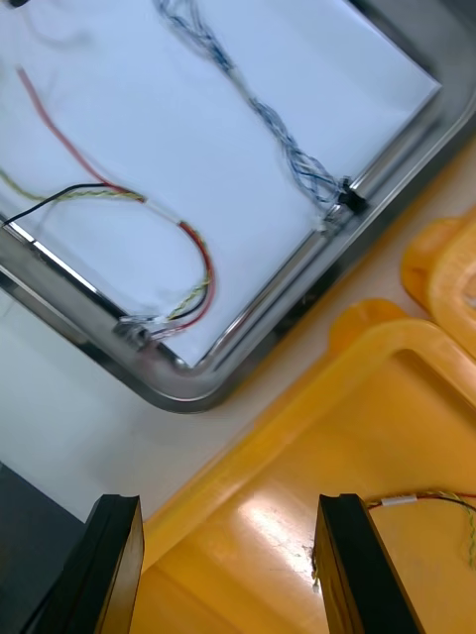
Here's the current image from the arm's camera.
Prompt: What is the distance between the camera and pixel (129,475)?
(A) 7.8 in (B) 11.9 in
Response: B

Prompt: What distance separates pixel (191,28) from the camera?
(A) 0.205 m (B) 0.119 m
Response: A

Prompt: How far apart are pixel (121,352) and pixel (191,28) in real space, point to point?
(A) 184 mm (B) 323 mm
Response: A

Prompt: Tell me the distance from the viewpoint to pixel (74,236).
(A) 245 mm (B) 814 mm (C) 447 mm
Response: A

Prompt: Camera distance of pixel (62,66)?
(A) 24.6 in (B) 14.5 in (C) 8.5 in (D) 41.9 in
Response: C

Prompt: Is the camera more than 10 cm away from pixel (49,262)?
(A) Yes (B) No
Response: A

